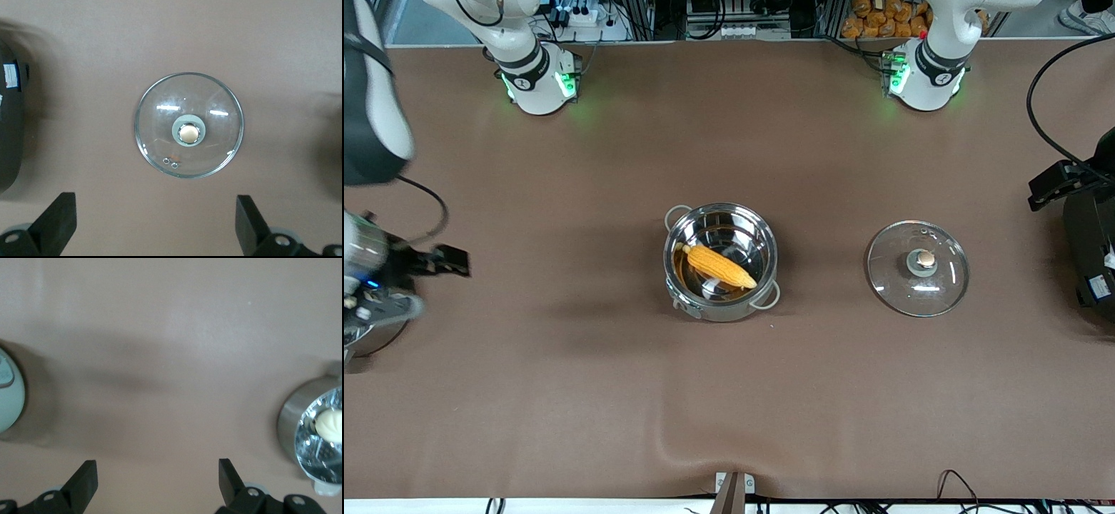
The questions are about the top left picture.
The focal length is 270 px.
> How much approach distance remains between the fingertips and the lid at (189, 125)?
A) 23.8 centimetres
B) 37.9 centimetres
B
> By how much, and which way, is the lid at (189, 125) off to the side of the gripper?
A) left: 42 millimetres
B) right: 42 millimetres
B
